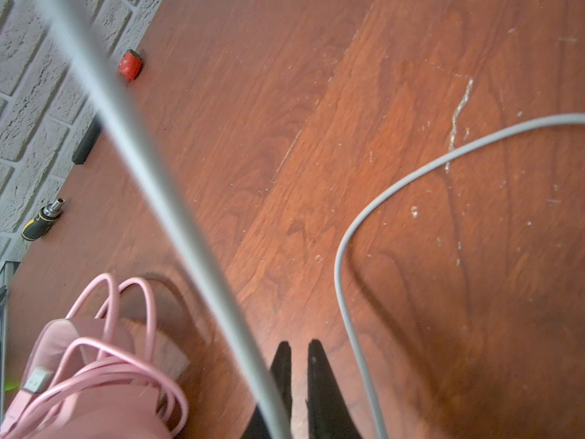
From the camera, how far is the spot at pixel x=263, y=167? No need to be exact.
The depth is 20 centimeters.
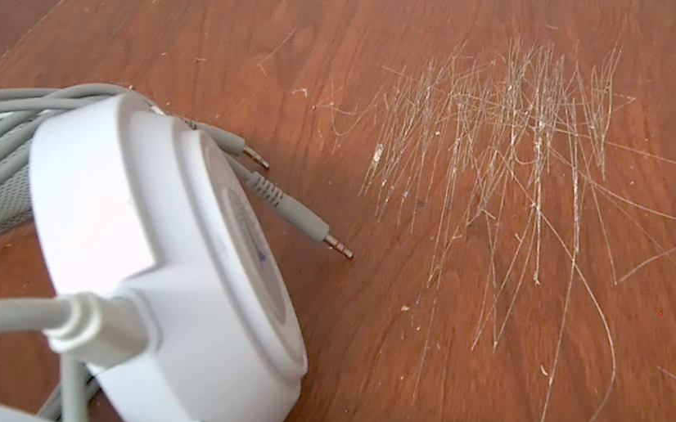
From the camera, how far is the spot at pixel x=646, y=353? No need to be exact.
The depth is 17 centimeters.
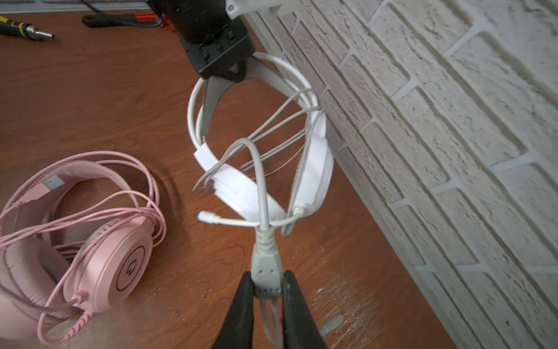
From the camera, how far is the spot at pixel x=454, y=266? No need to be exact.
The depth is 38 centimeters.
